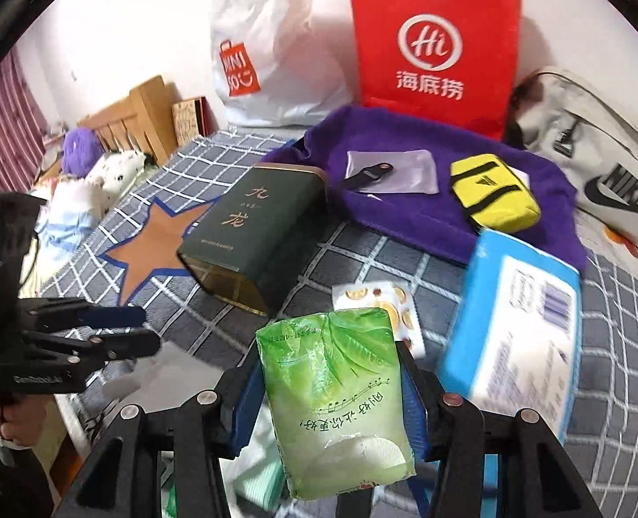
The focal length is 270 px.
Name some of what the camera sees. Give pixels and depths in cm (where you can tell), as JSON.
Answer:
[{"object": "small orange-printed packet", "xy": [391, 303]}, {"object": "grey Nike bag", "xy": [612, 184]}, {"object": "grey checked bedspread", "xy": [360, 259], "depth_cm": 23.4}, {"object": "blue tissue box", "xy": [519, 330], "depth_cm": 11.7}, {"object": "yellow pouch", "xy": [495, 193], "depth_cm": 20.6}, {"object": "dark green tea tin", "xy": [254, 237], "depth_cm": 18.1}]

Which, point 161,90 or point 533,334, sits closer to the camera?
point 533,334

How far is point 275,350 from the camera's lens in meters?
0.10

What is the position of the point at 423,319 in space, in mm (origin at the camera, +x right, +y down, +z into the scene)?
(79, 45, 192)

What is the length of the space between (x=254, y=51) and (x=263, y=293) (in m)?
0.35

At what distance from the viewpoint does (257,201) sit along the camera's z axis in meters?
0.21

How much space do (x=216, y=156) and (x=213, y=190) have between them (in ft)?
0.32

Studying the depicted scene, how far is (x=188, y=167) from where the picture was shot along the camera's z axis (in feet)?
1.31

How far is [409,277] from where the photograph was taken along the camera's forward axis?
21.6 centimetres

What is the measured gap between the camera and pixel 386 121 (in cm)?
35.4

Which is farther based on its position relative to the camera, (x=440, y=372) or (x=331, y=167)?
(x=331, y=167)

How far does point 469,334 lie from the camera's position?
0.12m

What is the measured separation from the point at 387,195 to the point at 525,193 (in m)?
0.14

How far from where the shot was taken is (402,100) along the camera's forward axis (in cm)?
34.5

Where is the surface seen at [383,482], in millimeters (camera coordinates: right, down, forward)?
(24, 84, 75)

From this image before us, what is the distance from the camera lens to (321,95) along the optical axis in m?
0.37

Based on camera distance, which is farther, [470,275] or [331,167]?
[331,167]
